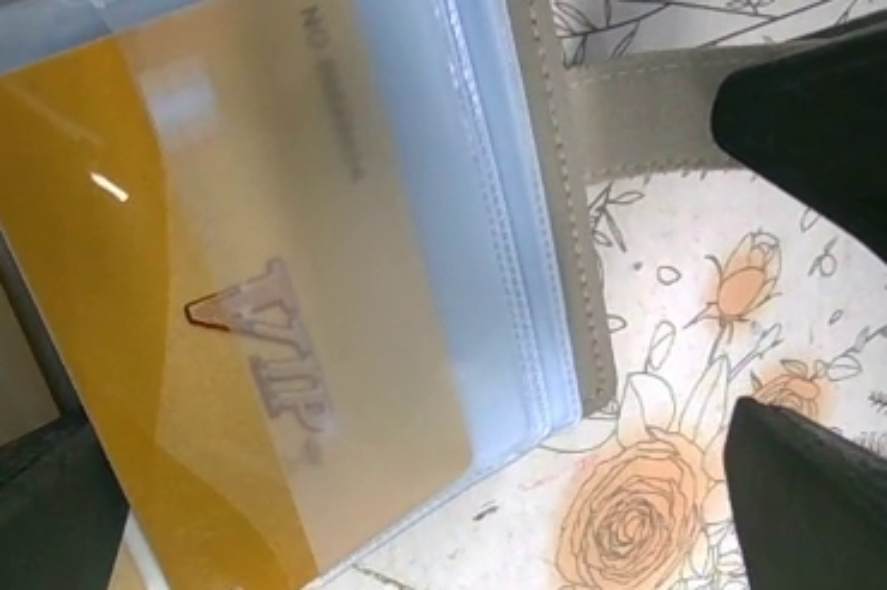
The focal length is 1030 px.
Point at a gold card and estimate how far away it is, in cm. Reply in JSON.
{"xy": [180, 149], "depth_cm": 13.1}
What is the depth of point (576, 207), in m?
0.182
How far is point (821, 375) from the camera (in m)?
0.233
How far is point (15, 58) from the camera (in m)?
0.124
